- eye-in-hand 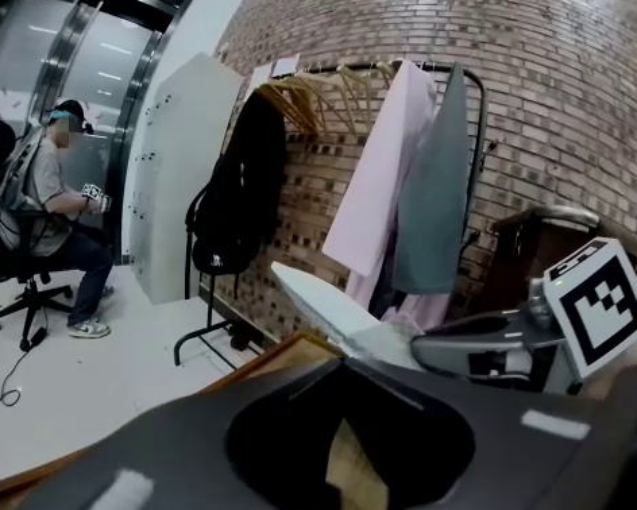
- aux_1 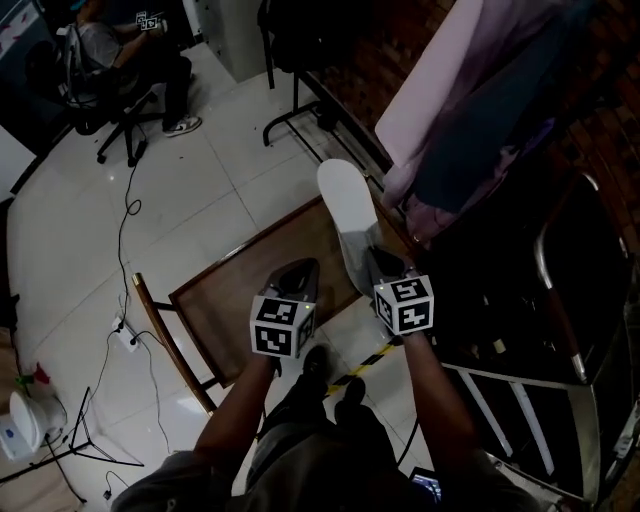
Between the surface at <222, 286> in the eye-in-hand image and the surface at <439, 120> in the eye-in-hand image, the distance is 1.580 metres.
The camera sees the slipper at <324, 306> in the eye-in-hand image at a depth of 0.214 metres.
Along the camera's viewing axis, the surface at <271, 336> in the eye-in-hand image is 1.218 metres out.
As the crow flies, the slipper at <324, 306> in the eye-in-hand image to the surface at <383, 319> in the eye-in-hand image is 0.353 metres.
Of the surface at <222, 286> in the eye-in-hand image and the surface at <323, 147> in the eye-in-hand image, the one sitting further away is the surface at <222, 286> in the eye-in-hand image.
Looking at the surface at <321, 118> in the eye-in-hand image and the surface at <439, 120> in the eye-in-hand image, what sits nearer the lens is the surface at <439, 120> in the eye-in-hand image.
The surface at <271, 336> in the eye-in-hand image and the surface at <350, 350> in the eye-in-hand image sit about 1.161 metres from each other.
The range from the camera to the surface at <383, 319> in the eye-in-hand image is 0.504 metres.
